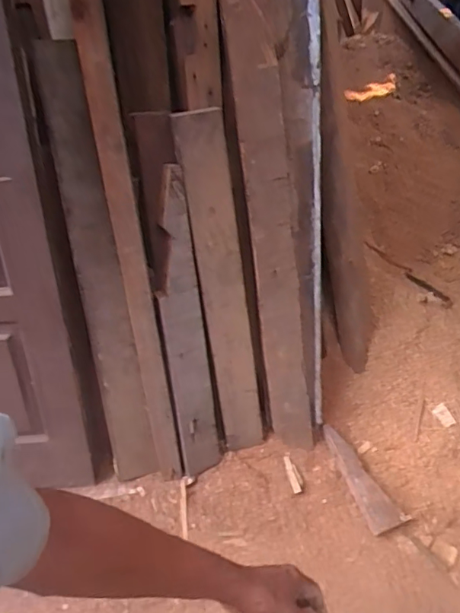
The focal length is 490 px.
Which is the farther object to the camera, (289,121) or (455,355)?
(455,355)

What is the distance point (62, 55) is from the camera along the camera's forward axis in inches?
35.57

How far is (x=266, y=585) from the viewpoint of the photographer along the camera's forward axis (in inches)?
21.55

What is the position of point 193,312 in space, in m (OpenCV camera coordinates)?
(-0.086, 0.014, 1.166)

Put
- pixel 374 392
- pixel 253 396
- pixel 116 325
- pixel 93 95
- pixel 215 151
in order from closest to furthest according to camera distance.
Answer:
pixel 93 95
pixel 215 151
pixel 116 325
pixel 253 396
pixel 374 392

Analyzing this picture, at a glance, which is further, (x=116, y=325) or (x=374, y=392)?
(x=374, y=392)

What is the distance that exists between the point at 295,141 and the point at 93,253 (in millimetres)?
511

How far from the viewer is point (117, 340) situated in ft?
3.880

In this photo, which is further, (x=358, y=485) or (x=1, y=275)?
(x=358, y=485)

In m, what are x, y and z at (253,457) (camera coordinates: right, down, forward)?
(0.066, 0.427, 1.388)

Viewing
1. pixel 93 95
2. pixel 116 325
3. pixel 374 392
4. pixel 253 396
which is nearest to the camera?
pixel 93 95

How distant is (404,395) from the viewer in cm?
148.6

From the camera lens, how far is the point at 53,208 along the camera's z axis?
1031 mm

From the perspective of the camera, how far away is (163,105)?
1056 millimetres

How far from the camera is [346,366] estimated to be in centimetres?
148.9

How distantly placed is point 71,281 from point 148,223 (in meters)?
0.222

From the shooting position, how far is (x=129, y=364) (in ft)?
3.956

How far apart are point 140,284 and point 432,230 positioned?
1.107m

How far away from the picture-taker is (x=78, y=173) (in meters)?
0.992

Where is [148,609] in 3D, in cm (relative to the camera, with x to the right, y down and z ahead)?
(-19.0, 71.1, 115.3)

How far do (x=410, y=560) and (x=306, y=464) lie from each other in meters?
0.349

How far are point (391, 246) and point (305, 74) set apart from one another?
2.809 feet

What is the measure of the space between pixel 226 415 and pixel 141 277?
18.54 inches
